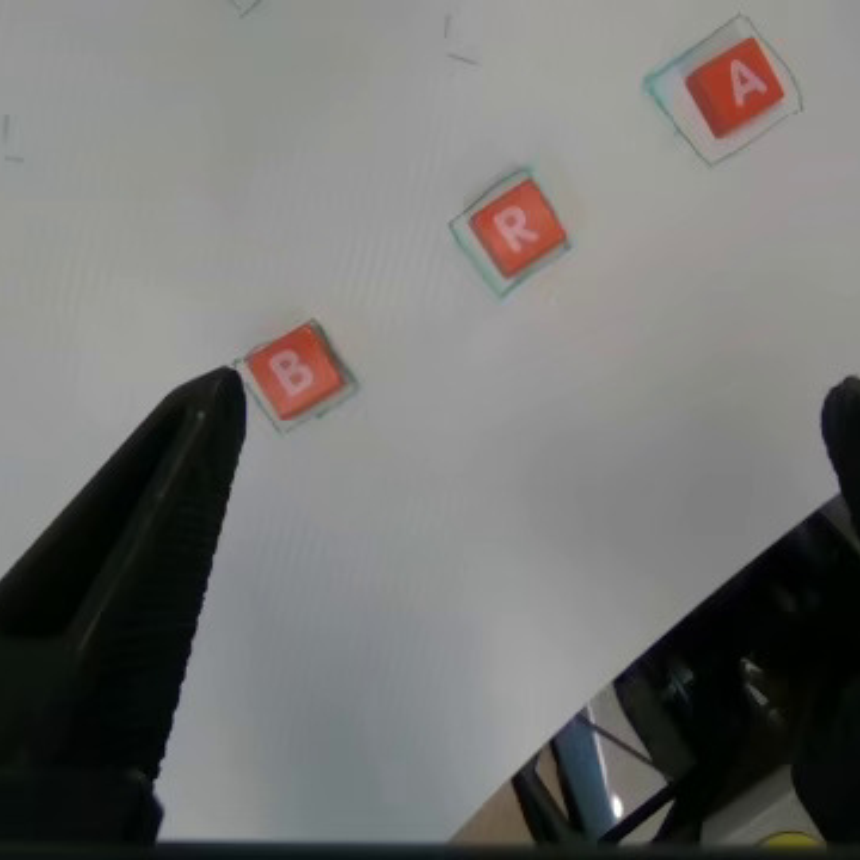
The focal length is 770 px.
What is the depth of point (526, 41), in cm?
32.9
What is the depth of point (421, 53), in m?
0.32
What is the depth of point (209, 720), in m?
0.33
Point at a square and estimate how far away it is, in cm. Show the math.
Position in the image: (717, 127)
Edge pixels: (695, 46), (756, 138)
Span in the image = sqrt((756 - 695)^2 + (138 - 46)^2) = 110 px
Real span ≈ 4.8 cm
Depth = focal length * real span / span in the image = 770 * 4.8 / 110 = 33.6 cm
